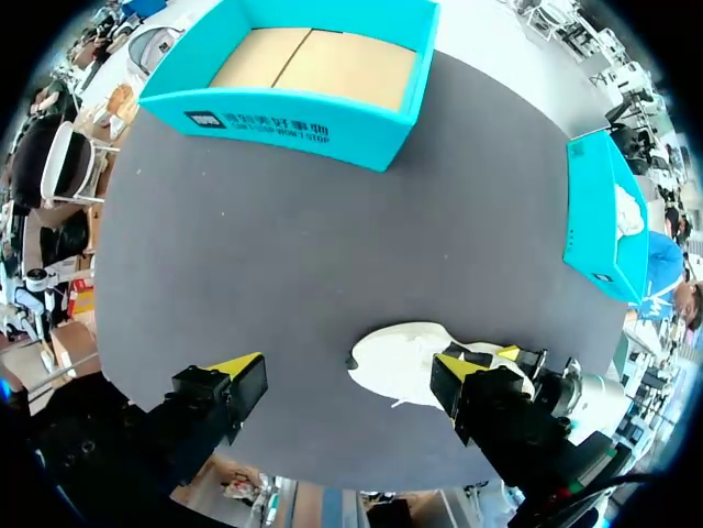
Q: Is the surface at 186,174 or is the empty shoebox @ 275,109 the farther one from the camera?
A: The surface at 186,174.
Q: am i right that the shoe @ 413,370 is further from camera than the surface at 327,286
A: No.
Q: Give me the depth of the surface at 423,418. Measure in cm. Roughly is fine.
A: 34 centimetres.
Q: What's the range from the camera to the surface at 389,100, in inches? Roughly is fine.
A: 11 inches.
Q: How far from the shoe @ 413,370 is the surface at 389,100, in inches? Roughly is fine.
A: 15 inches.
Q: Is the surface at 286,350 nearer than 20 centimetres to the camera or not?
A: No.
